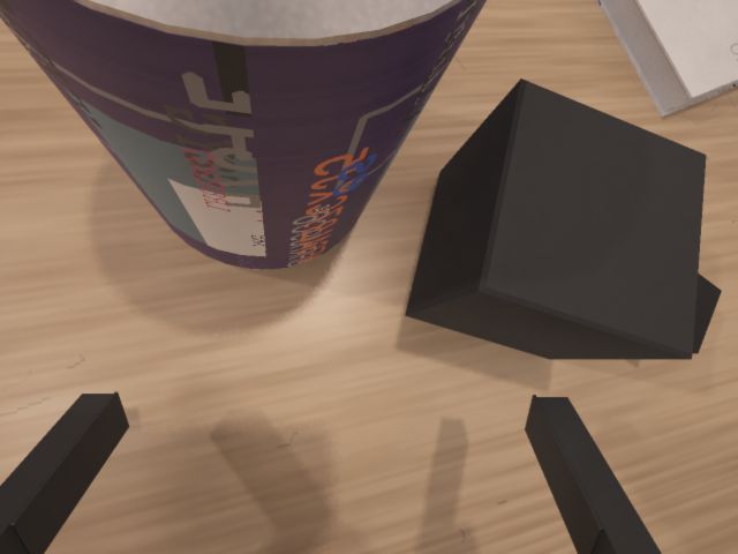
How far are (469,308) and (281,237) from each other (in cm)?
5.2

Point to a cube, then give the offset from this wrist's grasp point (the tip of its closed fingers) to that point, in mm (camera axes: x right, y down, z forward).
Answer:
(565, 234), offset (57, -42, -1)

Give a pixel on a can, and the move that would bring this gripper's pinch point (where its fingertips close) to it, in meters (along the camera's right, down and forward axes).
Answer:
(248,105), offset (-0.003, -0.051, -0.052)

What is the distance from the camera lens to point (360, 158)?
7.2cm

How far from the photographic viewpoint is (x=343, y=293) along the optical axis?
0.143 meters

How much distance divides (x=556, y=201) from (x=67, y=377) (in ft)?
0.466

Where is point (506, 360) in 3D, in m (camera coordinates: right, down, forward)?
(0.050, 0.030, 0.152)

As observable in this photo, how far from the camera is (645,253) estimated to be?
103 millimetres

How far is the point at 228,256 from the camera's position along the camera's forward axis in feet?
0.397

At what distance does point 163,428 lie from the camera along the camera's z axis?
0.124 meters

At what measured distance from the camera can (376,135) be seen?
6.6cm

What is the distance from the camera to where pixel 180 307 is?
0.131 m

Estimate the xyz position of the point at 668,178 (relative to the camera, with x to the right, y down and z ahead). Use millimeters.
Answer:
(78, -26, 109)

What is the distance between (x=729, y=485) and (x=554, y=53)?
0.620ft

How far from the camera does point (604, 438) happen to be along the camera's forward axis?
0.154 m

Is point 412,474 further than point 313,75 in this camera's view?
Yes

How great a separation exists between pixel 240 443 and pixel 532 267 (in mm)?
99

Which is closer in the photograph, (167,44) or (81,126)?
(167,44)

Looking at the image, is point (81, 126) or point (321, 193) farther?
point (81, 126)
